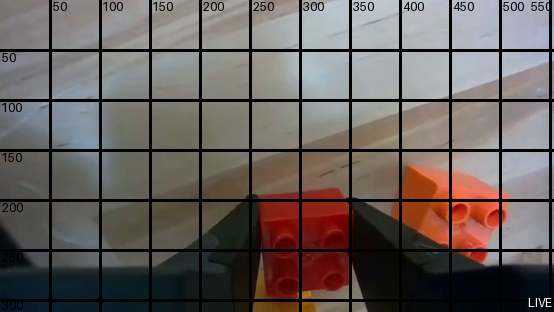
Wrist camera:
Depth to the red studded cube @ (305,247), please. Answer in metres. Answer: 0.089 m.
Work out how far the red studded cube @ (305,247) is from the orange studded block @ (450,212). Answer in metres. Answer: 0.057 m.
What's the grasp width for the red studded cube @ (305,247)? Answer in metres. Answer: 0.029 m.
